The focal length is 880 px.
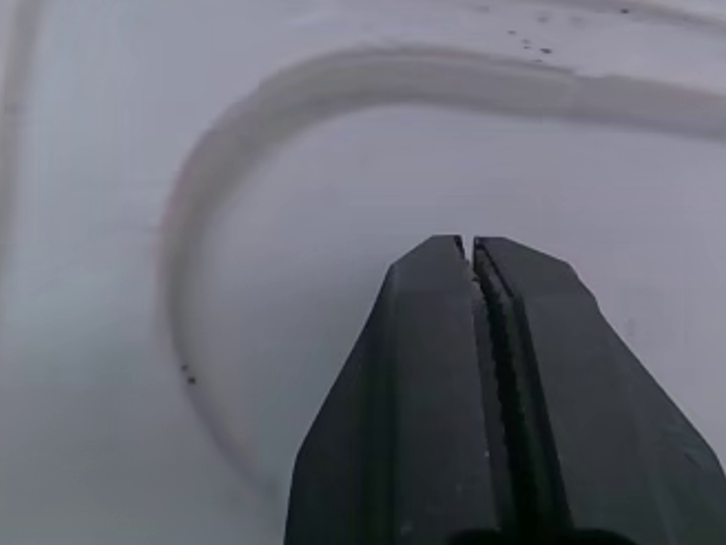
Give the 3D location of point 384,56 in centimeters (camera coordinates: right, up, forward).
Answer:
(0.3, 2.7, 10.9)

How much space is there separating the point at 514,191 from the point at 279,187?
0.03 m

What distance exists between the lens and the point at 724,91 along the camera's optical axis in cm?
12.4

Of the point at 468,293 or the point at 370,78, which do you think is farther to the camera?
the point at 370,78

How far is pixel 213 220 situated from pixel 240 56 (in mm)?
20

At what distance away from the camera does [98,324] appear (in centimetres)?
8.9

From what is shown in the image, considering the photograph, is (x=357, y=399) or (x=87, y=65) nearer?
(x=357, y=399)

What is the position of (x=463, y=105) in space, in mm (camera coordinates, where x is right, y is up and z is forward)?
(13, 22, 115)

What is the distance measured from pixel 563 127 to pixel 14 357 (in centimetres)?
7.5

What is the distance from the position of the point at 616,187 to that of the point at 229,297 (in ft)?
0.18

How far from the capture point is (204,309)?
96 millimetres

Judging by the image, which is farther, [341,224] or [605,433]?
[341,224]

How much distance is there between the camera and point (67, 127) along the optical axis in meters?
0.09

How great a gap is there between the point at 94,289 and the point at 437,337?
0.126 feet

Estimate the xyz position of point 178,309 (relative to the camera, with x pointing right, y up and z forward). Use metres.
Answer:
(-0.020, -0.004, 0.094)

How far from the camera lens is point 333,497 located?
0.208 ft

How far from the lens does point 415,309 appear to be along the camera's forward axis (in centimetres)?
7.4

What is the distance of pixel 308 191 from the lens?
0.11m

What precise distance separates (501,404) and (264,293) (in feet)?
0.12

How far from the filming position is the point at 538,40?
11.6 centimetres

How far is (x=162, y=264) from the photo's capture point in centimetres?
9.3
